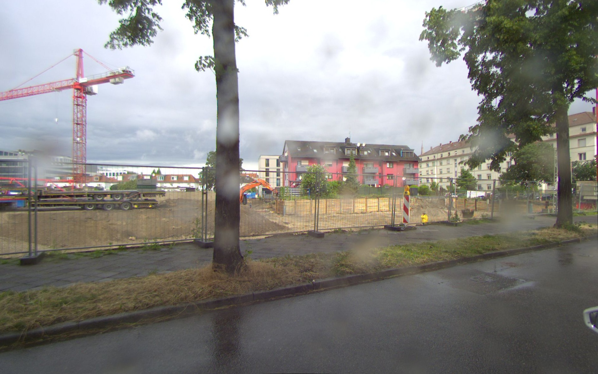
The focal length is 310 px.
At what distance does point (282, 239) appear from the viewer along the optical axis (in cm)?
844

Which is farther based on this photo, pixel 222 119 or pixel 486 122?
pixel 486 122

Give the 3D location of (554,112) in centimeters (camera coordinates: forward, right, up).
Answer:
(1042, 861, 250)

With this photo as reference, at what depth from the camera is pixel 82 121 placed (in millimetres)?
76421

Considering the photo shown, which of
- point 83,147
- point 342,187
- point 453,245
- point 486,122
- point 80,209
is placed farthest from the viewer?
point 83,147

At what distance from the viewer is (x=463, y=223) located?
12812mm

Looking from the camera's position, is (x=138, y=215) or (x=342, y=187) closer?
(x=138, y=215)

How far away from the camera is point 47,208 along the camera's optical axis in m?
26.8

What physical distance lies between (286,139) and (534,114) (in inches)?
2577

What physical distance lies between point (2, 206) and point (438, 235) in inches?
1392

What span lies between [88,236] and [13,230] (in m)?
4.64

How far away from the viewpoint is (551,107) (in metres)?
10.5

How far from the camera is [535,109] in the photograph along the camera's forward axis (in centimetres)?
1070

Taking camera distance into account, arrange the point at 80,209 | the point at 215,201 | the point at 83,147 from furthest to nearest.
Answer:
the point at 83,147, the point at 80,209, the point at 215,201

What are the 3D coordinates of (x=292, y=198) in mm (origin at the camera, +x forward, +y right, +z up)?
(48960, -1325, -1389)

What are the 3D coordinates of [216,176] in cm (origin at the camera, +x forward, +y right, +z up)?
(484, -134, 19)

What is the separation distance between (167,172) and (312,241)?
4116mm

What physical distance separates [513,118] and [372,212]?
124 feet

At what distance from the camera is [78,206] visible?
2826 centimetres

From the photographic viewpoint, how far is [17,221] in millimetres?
23631

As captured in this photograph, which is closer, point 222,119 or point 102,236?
point 222,119

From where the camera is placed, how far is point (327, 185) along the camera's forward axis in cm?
5450

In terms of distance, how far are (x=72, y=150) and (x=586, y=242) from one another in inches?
3649
